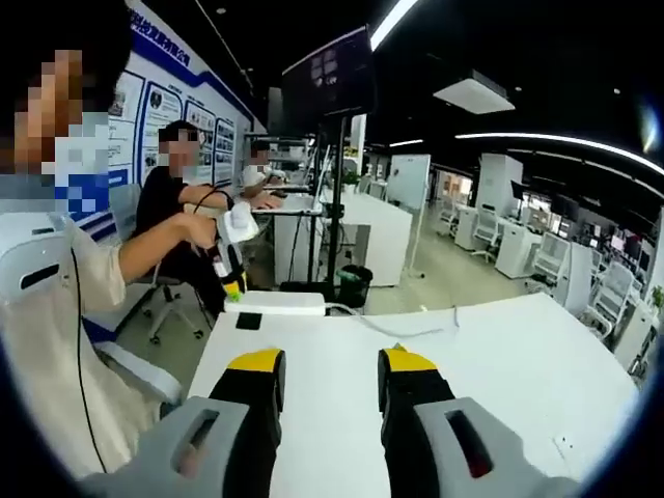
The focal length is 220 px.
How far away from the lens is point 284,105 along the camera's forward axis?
3.034 ft

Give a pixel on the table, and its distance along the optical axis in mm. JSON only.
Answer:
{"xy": [487, 384], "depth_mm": 271}

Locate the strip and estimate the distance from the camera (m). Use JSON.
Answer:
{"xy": [272, 303], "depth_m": 0.456}

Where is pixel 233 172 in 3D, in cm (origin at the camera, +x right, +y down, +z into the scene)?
(-199.3, -163.2, 394.5)

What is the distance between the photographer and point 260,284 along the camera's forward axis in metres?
1.985

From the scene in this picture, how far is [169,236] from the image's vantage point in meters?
0.376

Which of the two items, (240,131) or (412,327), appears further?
(240,131)

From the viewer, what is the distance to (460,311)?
0.501 m

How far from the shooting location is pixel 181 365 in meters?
0.956

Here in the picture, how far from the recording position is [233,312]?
1.402 ft

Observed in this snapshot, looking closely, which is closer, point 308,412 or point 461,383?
point 308,412

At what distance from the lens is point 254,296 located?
477mm

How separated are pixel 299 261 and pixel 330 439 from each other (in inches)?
68.46

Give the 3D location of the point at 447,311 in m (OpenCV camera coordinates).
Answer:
(0.304, 0.155, 0.501)

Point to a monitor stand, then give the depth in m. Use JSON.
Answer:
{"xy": [337, 187], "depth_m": 0.921}

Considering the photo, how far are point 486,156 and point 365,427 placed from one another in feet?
22.552

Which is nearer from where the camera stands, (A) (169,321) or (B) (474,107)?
(A) (169,321)

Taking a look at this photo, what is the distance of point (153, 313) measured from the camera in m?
1.257

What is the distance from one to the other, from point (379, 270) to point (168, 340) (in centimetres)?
186.1

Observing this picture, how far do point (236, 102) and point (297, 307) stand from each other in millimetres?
4466
